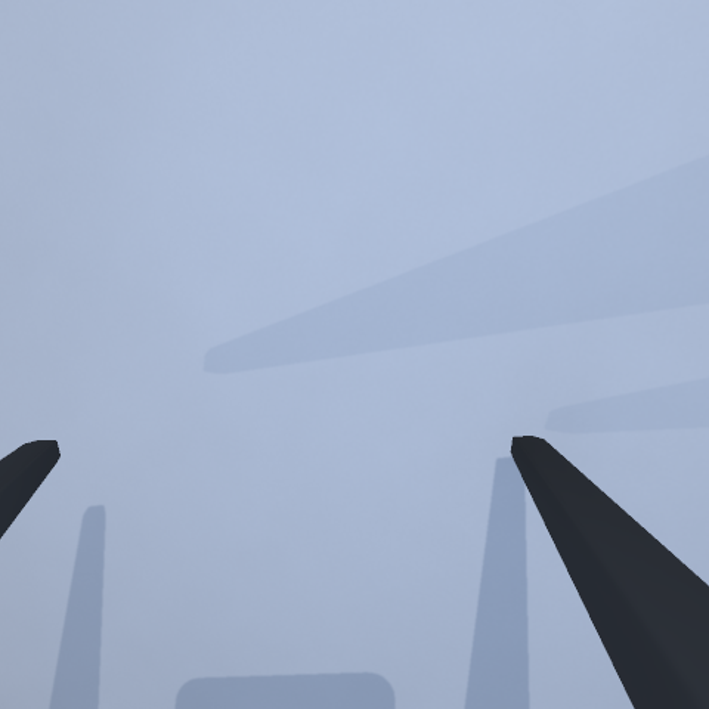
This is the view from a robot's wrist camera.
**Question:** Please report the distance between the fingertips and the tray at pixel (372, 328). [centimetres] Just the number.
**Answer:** 2.8

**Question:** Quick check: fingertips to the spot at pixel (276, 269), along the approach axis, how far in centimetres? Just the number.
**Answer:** 2.1

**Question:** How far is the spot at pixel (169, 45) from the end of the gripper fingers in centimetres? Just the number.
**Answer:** 7.8

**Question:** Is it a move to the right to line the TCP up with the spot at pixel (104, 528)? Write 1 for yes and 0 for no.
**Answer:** 0

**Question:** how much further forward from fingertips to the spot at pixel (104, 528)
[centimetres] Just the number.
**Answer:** 1.9

